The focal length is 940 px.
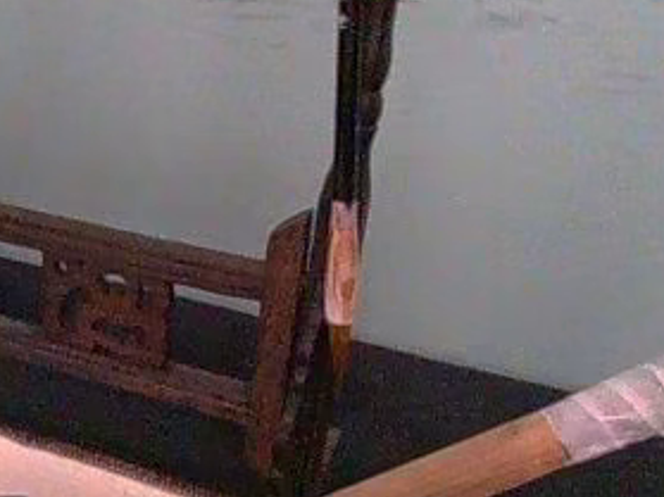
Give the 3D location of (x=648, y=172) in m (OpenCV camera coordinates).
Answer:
(0.133, -0.033, 0.427)

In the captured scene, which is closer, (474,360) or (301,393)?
(301,393)

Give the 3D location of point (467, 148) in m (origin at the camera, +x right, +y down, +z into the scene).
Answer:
(0.060, -0.045, 0.440)

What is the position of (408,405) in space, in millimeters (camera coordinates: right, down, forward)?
(33, 70, 431)

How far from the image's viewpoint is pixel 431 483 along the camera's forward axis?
0.220 meters

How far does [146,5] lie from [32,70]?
0.076 metres

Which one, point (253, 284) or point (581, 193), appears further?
point (581, 193)

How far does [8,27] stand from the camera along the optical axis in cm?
46.9

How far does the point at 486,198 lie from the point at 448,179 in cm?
1.9

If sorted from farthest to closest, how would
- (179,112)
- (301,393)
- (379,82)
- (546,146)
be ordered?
1. (179,112)
2. (546,146)
3. (301,393)
4. (379,82)

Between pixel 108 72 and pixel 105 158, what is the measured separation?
0.047 m

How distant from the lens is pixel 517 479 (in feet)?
0.716

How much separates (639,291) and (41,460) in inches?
10.75

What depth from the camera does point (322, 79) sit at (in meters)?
0.442

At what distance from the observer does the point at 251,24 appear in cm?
44.0

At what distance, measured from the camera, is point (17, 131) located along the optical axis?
0.491 m

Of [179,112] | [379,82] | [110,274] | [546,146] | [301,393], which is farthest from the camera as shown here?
[179,112]

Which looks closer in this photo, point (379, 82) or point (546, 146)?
point (379, 82)

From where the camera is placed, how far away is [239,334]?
47.3cm

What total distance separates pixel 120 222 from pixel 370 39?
270 millimetres

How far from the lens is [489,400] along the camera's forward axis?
44.4 cm

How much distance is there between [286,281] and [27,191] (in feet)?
0.878

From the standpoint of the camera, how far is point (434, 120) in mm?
439
